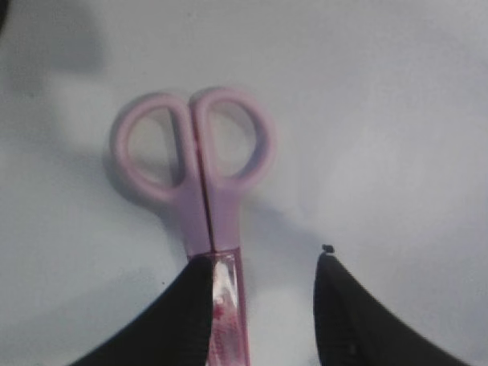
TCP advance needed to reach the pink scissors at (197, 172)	2.7 cm.
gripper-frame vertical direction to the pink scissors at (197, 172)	Up.
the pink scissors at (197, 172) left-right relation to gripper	Left.
